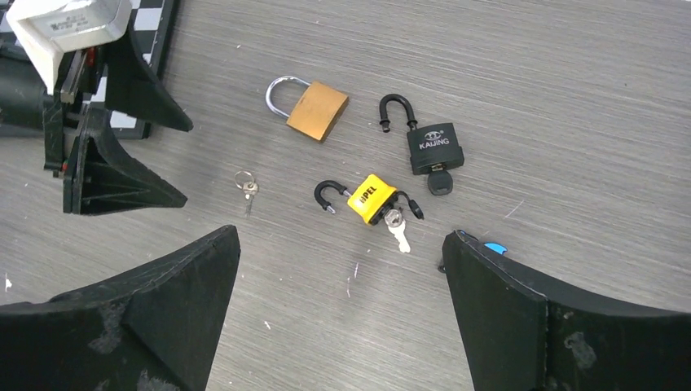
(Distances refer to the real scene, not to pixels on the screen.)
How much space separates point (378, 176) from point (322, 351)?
0.665 feet

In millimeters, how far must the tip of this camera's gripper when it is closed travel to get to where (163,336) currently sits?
77

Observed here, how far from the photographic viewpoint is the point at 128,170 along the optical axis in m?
0.259

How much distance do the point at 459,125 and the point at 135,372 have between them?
404 millimetres

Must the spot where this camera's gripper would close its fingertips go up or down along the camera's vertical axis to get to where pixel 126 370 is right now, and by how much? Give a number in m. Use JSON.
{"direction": "down", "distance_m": 0.020}

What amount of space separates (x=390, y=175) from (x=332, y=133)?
89 mm

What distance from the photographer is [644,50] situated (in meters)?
0.414

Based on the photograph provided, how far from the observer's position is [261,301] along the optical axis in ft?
1.291

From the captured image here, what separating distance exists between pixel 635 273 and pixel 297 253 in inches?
14.05

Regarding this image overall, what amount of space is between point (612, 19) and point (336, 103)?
1.163ft

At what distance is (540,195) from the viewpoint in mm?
387

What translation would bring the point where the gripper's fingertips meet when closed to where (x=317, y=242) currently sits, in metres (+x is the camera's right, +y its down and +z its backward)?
(-0.031, 0.035, -0.253)

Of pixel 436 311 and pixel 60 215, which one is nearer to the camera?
pixel 436 311

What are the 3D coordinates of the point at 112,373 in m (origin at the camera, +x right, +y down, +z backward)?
(-0.047, 0.036, -0.070)

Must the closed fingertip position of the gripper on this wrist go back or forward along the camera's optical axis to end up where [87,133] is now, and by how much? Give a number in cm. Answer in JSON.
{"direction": "forward", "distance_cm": 6.4}

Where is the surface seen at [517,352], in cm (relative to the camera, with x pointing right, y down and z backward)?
(4.2, 3.8, -8.6)

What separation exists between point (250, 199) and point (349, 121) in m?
0.153

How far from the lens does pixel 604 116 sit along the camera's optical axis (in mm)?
401

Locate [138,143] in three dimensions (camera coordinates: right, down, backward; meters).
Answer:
(-0.276, -0.070, -0.460)

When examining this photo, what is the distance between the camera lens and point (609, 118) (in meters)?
0.399

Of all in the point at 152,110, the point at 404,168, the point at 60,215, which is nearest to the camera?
the point at 152,110

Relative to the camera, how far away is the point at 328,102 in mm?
425

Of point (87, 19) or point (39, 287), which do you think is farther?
point (39, 287)

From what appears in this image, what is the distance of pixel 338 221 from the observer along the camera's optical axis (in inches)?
15.97

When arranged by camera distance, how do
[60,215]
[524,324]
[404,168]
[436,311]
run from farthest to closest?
[60,215] > [404,168] > [436,311] > [524,324]

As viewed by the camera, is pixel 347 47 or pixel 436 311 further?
pixel 347 47

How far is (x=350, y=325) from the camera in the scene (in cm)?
37.7
